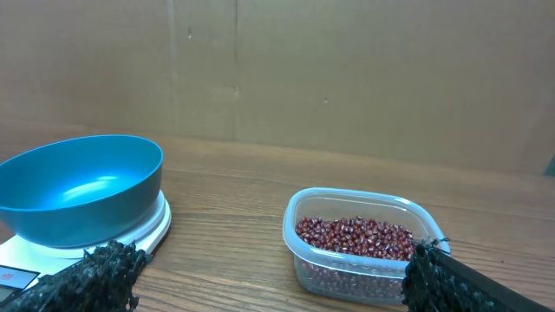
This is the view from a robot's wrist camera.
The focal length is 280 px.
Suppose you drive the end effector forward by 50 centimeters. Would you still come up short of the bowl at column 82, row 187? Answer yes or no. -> No
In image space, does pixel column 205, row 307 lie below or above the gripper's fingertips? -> Below
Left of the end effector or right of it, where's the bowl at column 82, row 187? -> left
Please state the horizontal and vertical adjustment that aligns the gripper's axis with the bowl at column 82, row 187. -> Left: 25.5 centimeters; down: 12.1 centimeters
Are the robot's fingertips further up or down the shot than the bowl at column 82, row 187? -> Down
